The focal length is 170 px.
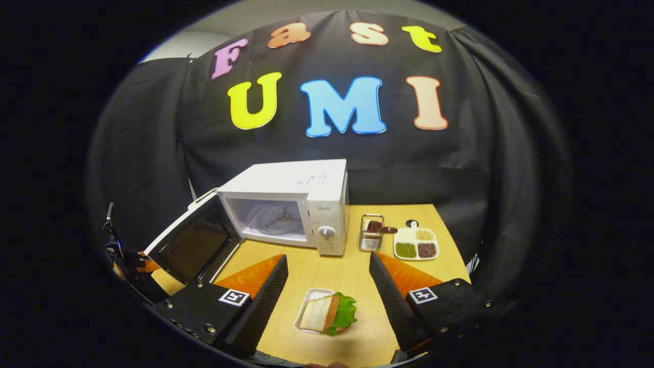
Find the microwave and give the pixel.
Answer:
[291, 204]

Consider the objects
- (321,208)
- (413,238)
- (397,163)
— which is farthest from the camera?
(397,163)

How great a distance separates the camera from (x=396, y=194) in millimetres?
698

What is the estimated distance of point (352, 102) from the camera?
540 millimetres

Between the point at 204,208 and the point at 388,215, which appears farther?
the point at 388,215

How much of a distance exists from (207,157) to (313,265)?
0.78 m

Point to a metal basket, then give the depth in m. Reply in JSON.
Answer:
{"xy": [371, 237], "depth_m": 0.477}

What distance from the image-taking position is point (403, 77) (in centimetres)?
45.1

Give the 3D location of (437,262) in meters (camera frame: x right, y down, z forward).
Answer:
(0.344, 0.267, 0.376)

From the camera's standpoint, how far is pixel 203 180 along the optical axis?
27.84 inches

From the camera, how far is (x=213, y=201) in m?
0.43

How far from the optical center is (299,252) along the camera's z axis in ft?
1.62

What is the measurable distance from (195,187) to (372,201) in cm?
96.9

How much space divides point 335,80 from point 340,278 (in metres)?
0.77

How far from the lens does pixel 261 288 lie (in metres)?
0.08

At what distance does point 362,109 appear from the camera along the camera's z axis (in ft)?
1.80

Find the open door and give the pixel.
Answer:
[191,245]

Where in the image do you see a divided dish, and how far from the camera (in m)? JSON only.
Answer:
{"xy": [416, 244], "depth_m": 0.466}

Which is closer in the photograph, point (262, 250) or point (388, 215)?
point (262, 250)

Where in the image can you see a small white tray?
[300,318]

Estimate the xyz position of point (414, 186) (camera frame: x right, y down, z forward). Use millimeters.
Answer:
(392, -8, 667)

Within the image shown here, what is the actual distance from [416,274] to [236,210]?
0.56 m
